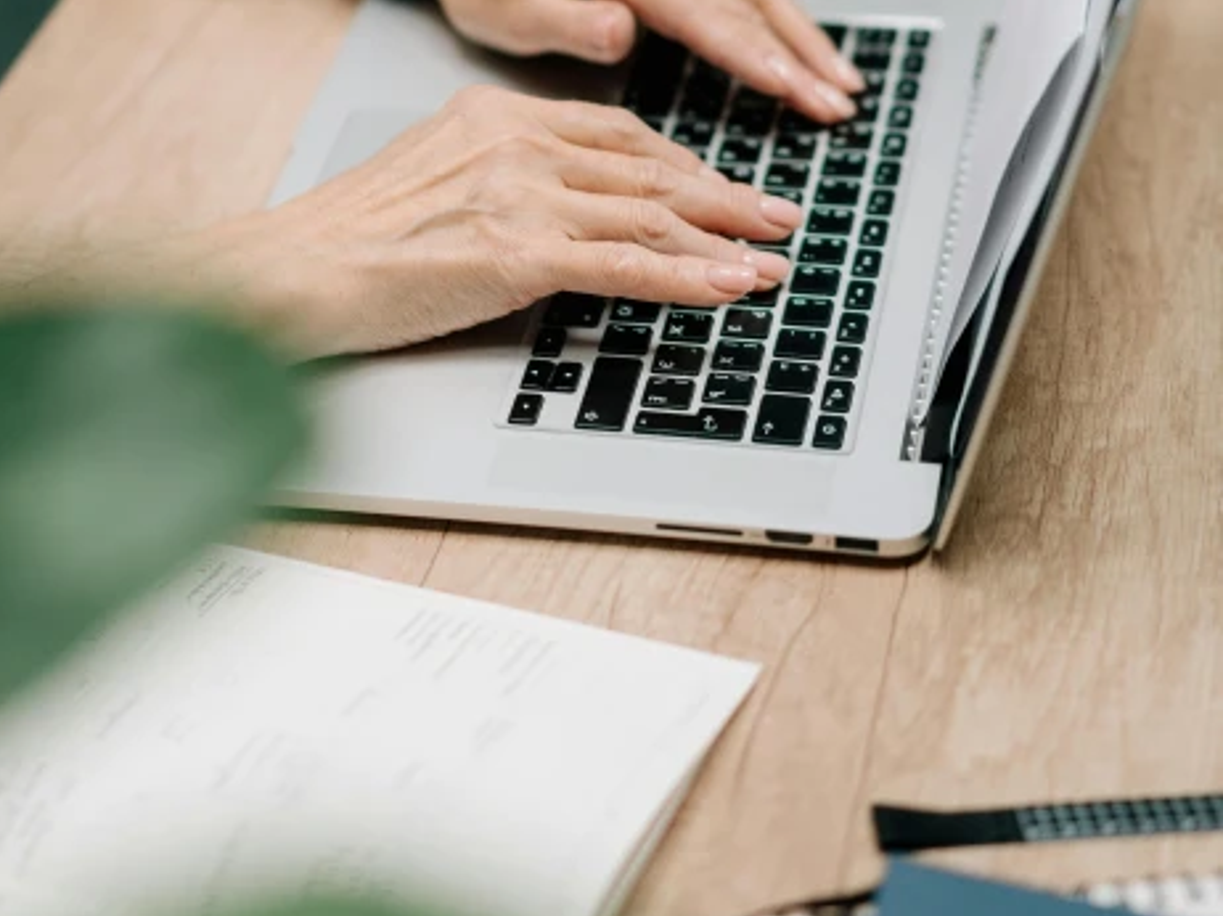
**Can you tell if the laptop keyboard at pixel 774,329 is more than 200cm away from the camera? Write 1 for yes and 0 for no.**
0

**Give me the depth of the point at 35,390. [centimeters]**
About 66cm.

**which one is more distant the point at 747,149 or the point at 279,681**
The point at 747,149.

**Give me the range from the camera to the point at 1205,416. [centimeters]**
About 125cm.

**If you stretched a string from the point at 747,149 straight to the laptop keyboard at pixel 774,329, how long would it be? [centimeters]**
About 14cm.

